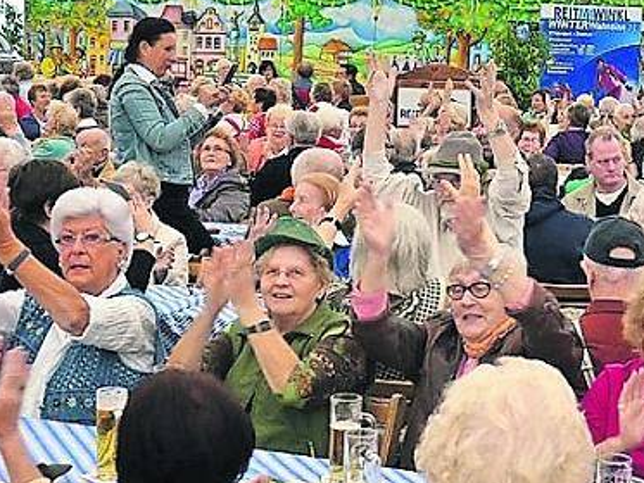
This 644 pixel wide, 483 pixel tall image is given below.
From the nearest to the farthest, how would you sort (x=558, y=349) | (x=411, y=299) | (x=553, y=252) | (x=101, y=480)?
1. (x=101, y=480)
2. (x=558, y=349)
3. (x=411, y=299)
4. (x=553, y=252)

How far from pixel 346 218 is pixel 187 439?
13.1ft

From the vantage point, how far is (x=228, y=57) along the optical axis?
64.5 feet

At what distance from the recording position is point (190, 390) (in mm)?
2500

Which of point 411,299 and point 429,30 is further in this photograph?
point 429,30

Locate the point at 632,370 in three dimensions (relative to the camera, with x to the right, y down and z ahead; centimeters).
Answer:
(68, 28, 384)

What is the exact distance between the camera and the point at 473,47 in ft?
61.4

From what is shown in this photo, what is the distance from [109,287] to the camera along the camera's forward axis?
4.50 metres

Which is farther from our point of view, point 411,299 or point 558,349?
point 411,299

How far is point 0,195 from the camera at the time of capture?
4364 millimetres

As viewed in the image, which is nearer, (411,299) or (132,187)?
(411,299)

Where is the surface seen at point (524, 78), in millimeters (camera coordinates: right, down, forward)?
(2013, -1631, 17641)

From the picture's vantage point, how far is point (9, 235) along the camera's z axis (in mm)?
4220

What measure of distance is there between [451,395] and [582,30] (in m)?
15.9

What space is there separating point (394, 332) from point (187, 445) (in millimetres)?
1713

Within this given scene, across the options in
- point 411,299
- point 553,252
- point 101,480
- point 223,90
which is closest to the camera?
point 101,480

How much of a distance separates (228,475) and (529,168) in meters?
4.74

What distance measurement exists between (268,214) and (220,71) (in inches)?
422

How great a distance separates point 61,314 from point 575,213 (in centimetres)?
330

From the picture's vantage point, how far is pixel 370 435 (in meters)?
3.19

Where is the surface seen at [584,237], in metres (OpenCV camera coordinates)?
(0.98, -0.02, 6.56)

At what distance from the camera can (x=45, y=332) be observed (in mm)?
4580

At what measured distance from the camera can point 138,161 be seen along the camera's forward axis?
780 centimetres
